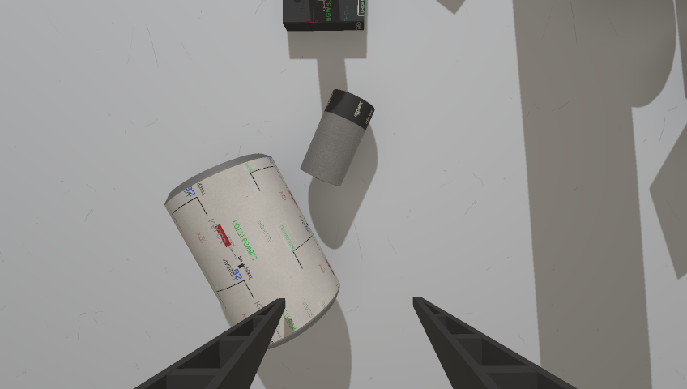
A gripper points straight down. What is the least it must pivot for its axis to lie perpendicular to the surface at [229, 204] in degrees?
about 20°
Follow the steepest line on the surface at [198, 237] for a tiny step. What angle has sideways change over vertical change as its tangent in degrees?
about 70°
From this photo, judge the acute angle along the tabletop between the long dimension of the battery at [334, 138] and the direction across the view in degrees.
about 66°
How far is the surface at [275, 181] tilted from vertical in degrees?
about 15°
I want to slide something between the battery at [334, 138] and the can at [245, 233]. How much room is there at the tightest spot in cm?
about 1.4 cm
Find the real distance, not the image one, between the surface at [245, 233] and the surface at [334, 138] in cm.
about 8.4 cm
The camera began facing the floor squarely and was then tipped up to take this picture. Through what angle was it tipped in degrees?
about 7°
